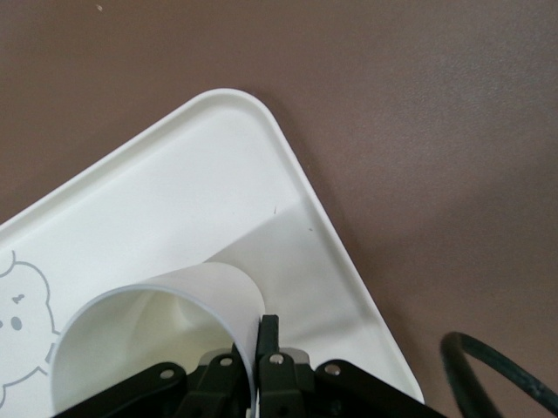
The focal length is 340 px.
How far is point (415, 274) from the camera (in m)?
0.182
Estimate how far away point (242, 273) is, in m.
0.194
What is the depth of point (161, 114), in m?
0.203
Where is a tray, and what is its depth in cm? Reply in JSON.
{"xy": [210, 185], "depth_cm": 19.7}
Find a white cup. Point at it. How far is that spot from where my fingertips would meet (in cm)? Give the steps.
Where the fingertips would meet: pixel (258, 333), depth ≈ 16.4 cm
White cup: pixel (183, 313), depth ≈ 20.0 cm
Ahead = object depth − fingertip depth = 20.0 − 16.4 = 3.6 cm
Right of the fingertips ≈ -4.7 cm
Down from the fingertips ≈ 0.2 cm
Total distance = √(ahead² + right² + down²) = √(3.6² + (-4.7)² + 0.2²) = 5.9 cm
